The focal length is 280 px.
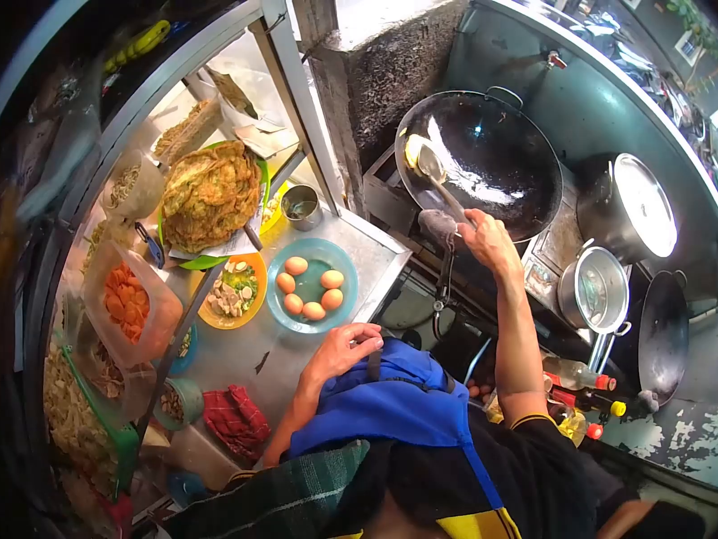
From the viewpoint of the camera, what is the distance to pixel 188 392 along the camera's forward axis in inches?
22.45

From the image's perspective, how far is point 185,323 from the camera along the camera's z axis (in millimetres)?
378

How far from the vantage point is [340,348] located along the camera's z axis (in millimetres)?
442

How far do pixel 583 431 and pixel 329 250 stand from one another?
0.748m

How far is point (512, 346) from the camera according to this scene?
342mm

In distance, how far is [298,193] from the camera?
0.634m

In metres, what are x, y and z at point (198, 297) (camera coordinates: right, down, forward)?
(-0.257, 0.042, 0.387)

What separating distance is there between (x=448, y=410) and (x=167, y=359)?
0.443 metres

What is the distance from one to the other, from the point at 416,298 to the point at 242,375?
3.136 ft

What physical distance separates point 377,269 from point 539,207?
483mm

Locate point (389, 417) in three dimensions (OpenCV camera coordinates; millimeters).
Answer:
(35, 178, 297)

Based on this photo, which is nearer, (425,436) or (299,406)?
(425,436)

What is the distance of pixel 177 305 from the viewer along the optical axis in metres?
0.358

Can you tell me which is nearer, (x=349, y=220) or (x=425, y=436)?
(x=425, y=436)

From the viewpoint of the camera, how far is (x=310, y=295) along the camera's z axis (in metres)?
0.636

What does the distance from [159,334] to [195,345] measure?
316 mm

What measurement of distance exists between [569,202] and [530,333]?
2.079 ft

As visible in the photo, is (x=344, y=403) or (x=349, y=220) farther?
(x=349, y=220)

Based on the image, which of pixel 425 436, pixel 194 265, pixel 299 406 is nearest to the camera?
pixel 425 436

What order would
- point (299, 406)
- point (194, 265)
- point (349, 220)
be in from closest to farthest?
1. point (194, 265)
2. point (299, 406)
3. point (349, 220)

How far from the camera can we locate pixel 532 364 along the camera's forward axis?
1.060 feet

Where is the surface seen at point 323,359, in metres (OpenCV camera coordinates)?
(-0.060, 0.147, 0.435)

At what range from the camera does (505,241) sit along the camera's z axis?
14.61 inches
